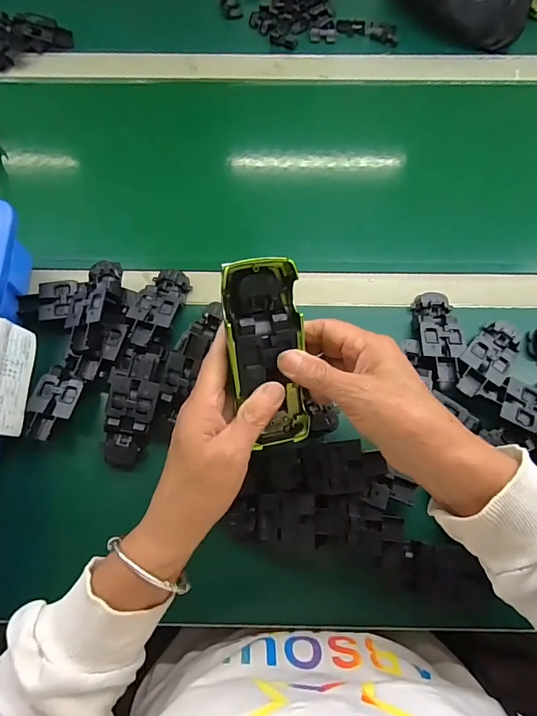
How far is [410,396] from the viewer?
0.26m

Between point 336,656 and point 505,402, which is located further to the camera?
point 505,402

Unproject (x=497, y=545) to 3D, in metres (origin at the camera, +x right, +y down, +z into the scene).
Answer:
(0.136, 0.112, 0.249)

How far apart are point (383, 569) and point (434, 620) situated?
0.05 metres

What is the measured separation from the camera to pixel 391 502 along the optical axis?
14.37 inches

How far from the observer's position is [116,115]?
2.394ft

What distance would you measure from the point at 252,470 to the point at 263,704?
168mm

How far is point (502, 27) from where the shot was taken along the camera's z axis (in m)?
0.57

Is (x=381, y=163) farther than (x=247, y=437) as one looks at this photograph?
Yes

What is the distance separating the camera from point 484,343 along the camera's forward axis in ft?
1.35

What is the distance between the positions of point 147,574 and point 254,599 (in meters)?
0.13

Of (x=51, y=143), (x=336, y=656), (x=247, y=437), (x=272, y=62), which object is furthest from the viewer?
(x=51, y=143)

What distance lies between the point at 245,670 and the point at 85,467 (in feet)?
0.74

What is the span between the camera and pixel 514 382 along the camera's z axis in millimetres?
393

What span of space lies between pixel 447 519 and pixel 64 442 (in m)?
0.34

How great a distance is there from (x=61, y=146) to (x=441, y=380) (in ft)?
2.33

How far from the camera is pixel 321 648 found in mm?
313

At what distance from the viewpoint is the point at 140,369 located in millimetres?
401

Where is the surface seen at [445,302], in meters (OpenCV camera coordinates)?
(0.184, -0.058, 0.435)

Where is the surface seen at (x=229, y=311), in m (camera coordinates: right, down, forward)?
(-0.027, -0.032, 0.289)

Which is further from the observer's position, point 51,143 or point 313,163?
point 51,143

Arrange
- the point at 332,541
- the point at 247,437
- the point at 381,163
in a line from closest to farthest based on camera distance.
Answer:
the point at 247,437 → the point at 332,541 → the point at 381,163

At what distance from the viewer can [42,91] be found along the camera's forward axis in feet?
2.13
